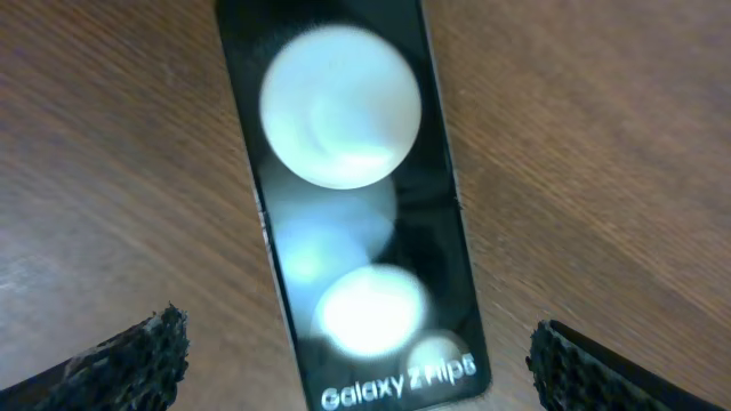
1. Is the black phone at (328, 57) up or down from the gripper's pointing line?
up
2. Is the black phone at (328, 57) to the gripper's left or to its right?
left
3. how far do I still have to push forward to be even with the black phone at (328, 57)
~7.8 cm
